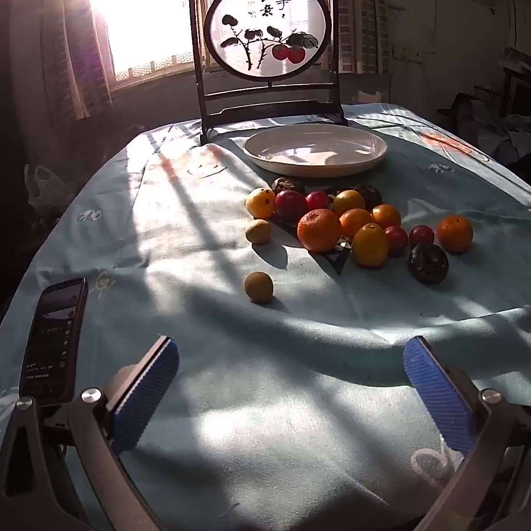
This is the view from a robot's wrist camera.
Q1. Sweeping a sheet leftward across the whole view, which ends up covered last: the phone or the yellow fruit at pixel (x=261, y=201)?
A1. The phone.

Q2. To swap the places of the phone and the brown fruit at pixel (x=258, y=284), which way in the image must the phone move, right or left?
A2. Right.

Q3. Flicking between left and right images of a stereo camera here, which would appear to jump more: the yellow fruit at pixel (x=261, y=201) or the phone?
A3. The phone.

Q4. If both were identical tools, which would look smaller to this wrist camera, the yellow fruit at pixel (x=261, y=201) or the phone?
A4. The yellow fruit.

